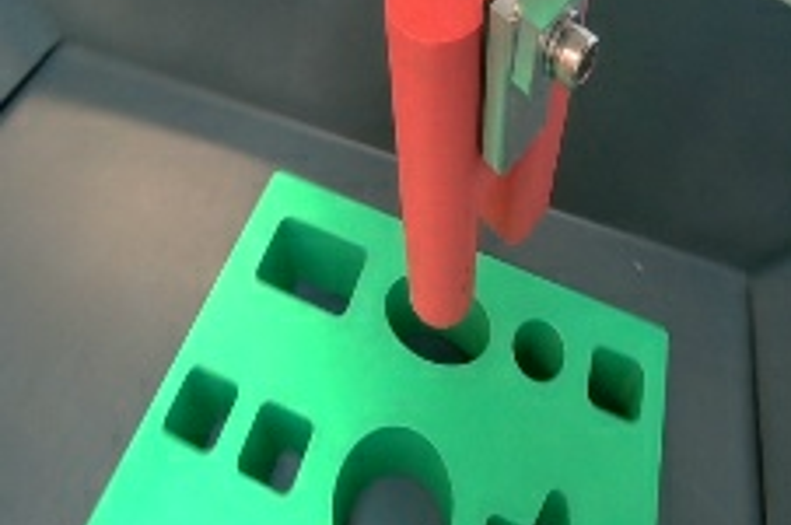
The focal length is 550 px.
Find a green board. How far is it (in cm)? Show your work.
Location: (306, 400)
Endpoints: (148, 416), (663, 416)
Span in pixels = 663 - 148 = 515 px
Physical span ≈ 24.3 cm
Distance = focal length × physical span / span in pixels = 550 × 24.3 / 515 = 26.0 cm
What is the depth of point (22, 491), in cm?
27.8
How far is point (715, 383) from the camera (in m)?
0.329
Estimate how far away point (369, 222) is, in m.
0.309
